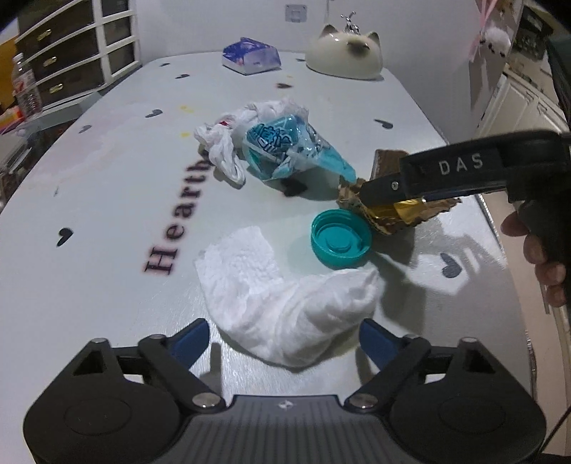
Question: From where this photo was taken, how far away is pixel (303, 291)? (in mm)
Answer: About 153 mm

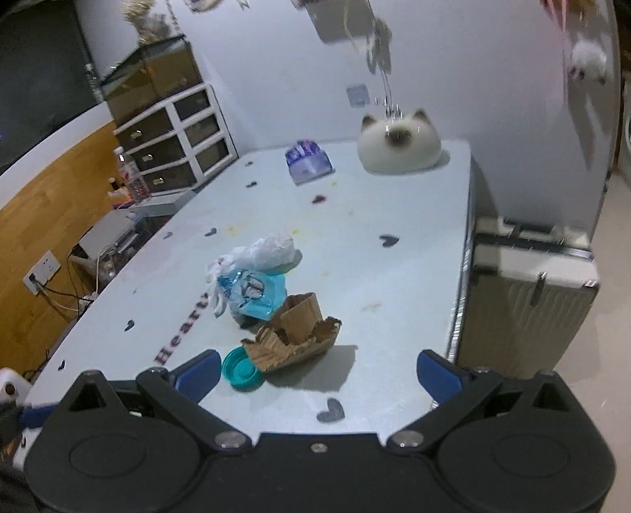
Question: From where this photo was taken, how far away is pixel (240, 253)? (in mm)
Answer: About 417 mm

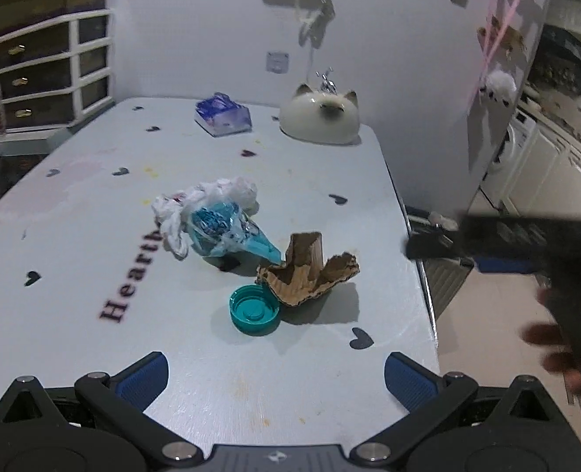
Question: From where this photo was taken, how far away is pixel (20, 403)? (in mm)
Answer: About 60 mm

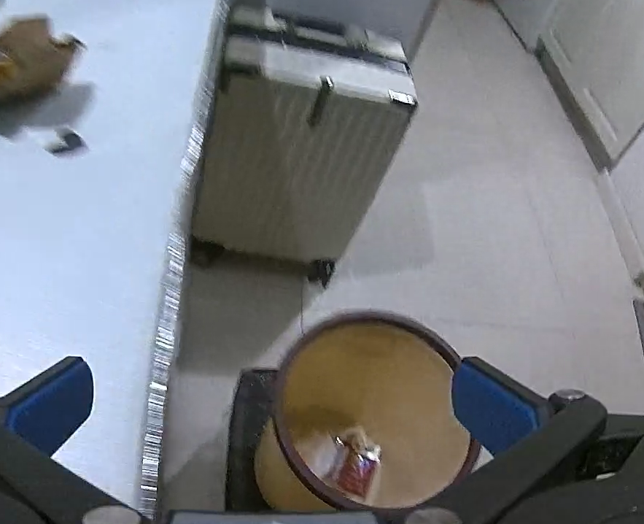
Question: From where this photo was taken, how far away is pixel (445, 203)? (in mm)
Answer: About 1569 mm

